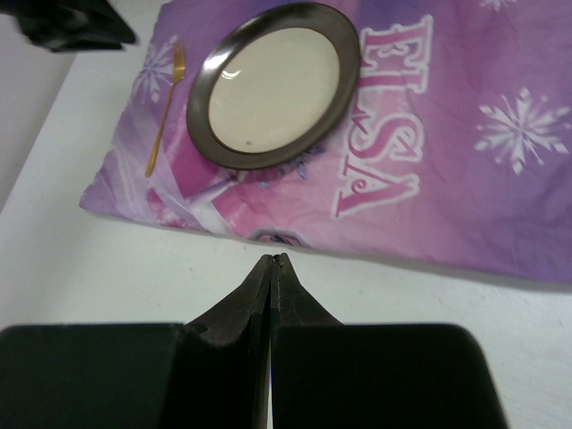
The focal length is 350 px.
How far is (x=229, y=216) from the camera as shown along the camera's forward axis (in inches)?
14.90

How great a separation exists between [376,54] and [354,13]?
72mm

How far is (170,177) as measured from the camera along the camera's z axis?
455 mm

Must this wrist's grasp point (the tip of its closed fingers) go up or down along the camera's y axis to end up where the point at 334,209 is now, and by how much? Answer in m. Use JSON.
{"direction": "up", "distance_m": 0.026}

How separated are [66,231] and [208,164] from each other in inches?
10.32

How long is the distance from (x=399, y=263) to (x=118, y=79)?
0.55 meters

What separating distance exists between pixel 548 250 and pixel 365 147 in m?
0.17

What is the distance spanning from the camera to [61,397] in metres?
0.03

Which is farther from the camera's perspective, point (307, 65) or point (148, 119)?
point (148, 119)

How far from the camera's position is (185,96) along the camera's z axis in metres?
0.49

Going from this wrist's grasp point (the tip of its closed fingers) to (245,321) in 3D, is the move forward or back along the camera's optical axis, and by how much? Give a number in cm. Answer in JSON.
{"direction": "back", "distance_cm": 6.9}

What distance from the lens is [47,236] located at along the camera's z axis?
53.7 centimetres

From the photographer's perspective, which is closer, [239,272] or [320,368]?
[320,368]

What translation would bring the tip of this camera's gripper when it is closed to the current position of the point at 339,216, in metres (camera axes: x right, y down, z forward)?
(0.053, -0.020, 0.183)

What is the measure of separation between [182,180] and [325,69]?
0.22 m

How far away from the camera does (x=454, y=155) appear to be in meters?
0.31

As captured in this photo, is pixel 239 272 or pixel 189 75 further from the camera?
pixel 189 75

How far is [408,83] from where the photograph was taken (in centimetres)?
35.3

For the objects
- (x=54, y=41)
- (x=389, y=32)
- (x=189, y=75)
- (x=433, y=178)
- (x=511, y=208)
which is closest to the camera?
(x=511, y=208)

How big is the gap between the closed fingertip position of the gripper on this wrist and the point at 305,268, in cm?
19.8

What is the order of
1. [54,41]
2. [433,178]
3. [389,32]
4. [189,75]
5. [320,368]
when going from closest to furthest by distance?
[320,368] → [433,178] → [54,41] → [389,32] → [189,75]

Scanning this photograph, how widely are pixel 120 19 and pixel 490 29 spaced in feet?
1.26

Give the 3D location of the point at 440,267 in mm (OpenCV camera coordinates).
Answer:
(127, 42, 293)

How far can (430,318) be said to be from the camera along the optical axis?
11.18 inches

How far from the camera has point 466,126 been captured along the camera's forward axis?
1.032ft

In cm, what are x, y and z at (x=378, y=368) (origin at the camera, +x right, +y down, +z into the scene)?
(0.8, 1.3, 3.1)

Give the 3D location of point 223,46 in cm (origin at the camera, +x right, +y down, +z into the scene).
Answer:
(-8.3, -22.2, 45.7)
